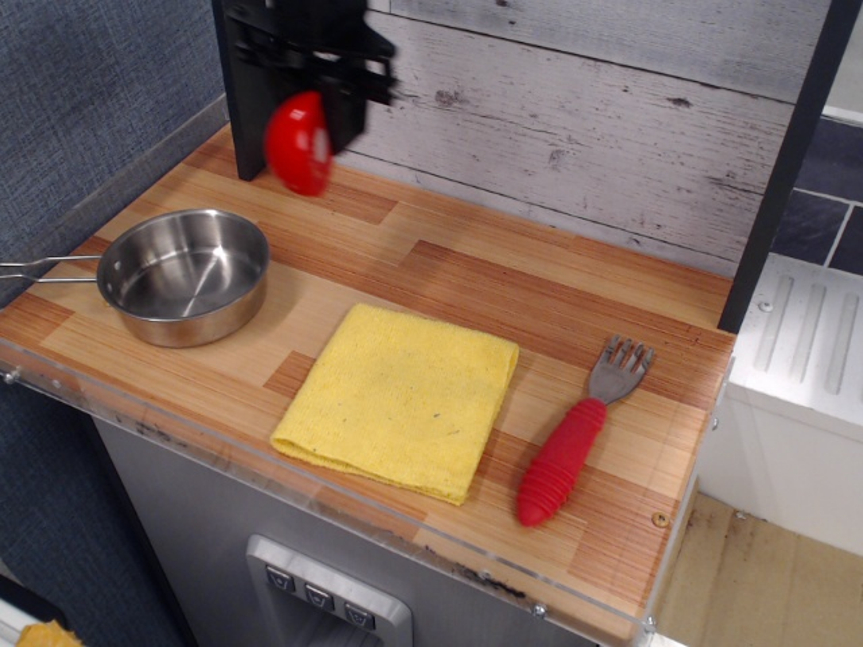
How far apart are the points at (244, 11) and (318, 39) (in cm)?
5.9
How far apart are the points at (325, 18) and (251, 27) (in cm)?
4.7
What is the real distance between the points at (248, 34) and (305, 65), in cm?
4.1
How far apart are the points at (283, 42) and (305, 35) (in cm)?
1.6
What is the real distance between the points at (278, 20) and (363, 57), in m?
0.048
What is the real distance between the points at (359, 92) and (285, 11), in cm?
5.2
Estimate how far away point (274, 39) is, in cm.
42.0
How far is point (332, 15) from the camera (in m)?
0.408
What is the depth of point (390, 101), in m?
0.415
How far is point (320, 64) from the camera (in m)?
0.430
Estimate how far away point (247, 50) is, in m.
0.446
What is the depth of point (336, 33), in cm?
41.4
